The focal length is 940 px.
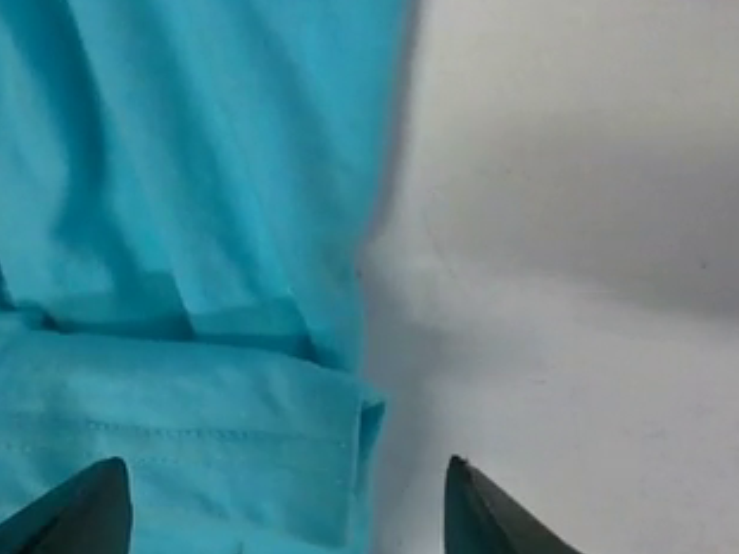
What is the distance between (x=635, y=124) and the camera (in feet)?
0.570

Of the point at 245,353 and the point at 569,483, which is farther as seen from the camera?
the point at 569,483

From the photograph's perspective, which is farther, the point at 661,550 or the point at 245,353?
the point at 661,550

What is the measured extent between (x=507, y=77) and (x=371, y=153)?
0.092 feet

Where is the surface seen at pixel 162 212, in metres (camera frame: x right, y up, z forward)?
(-0.041, 0.013, 0.185)

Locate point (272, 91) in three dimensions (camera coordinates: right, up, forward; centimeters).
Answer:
(-1.8, 3.4, 17.7)

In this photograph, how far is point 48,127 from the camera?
0.182 metres

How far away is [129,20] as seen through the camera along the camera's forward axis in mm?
174

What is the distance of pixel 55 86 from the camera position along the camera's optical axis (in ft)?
0.593

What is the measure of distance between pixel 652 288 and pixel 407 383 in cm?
5.4

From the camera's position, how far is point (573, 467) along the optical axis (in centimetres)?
20.1

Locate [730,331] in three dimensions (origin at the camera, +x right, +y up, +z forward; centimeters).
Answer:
(6.9, -1.1, 18.3)

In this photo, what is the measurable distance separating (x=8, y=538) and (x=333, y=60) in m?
0.105

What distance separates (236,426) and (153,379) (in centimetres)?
1.9

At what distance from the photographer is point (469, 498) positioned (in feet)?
0.427

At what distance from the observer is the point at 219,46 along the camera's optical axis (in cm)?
17.5

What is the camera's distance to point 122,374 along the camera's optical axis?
6.84 inches

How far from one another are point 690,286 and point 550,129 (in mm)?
40

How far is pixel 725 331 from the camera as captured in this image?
18.3 cm

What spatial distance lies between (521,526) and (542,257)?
0.082 metres
